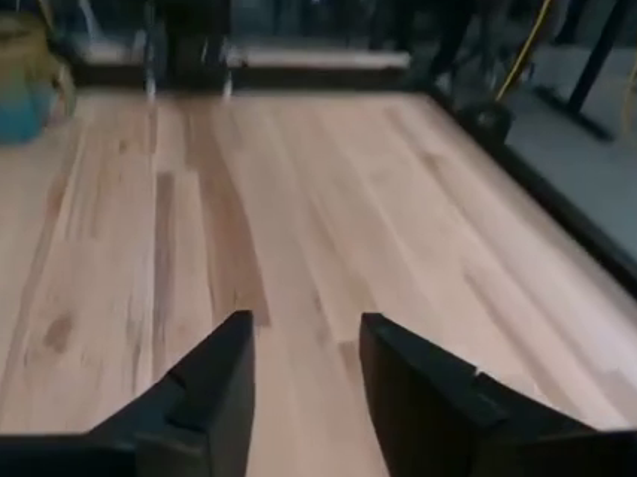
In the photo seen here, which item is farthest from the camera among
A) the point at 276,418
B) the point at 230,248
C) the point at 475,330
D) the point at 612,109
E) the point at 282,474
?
the point at 612,109

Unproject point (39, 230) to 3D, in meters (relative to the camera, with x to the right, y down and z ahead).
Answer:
(-0.245, -0.007, 0.401)

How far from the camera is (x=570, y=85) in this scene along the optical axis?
3.56 metres

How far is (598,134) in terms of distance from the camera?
304.3 centimetres

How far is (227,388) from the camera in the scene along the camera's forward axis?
0.07 meters

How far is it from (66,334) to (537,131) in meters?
3.10

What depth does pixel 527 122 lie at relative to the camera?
3.06m

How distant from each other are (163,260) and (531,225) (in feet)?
1.21

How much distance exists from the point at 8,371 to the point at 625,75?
4.66 meters

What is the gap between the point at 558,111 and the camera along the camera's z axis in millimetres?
3303

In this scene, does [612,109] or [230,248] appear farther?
[612,109]

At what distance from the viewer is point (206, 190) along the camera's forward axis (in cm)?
48.7

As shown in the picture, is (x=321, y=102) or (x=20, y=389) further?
(x=321, y=102)

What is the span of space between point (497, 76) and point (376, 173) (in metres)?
3.22

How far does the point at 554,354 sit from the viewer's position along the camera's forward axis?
37.8 centimetres

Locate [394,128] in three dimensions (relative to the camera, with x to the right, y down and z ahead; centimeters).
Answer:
(10.0, -14.7, 66.7)

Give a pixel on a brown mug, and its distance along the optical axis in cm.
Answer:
(8,70), 43.6 cm

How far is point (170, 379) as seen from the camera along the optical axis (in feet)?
0.23
